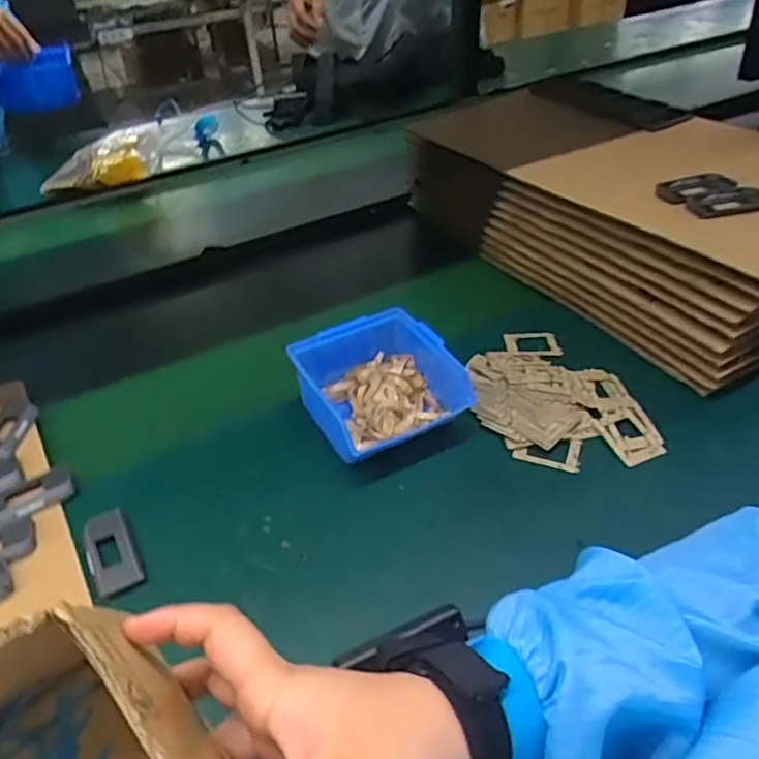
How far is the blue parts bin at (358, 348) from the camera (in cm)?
59.7
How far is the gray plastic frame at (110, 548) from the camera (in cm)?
50.2
